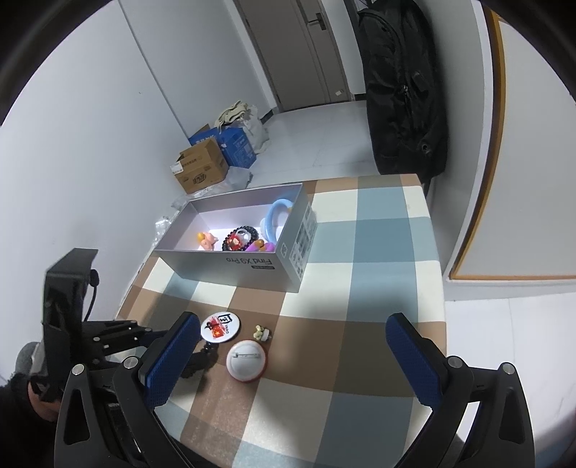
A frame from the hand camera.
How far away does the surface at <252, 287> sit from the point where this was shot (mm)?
I'd say 235 millimeters.
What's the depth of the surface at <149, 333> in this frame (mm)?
Approximately 180 millimeters.
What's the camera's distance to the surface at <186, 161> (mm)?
1023 millimeters or so.
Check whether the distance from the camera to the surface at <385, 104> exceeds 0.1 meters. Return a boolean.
True
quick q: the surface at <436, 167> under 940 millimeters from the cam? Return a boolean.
True
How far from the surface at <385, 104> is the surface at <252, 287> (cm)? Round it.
39 centimeters
